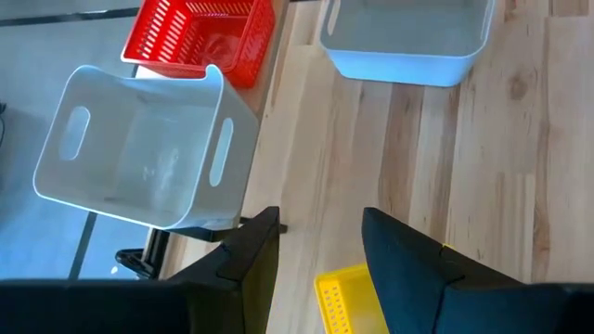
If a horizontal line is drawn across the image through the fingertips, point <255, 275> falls below it.
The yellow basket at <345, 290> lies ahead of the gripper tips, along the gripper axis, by 0.210 meters.
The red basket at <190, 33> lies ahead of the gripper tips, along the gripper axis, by 0.331 meters.
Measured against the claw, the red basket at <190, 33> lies left.
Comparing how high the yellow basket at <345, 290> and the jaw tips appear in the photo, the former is lower.
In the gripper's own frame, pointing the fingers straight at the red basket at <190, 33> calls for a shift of 0.154 meters left and 0.089 meters up.
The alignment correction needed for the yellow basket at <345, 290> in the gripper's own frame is 0.048 meters right and 0.221 meters down.
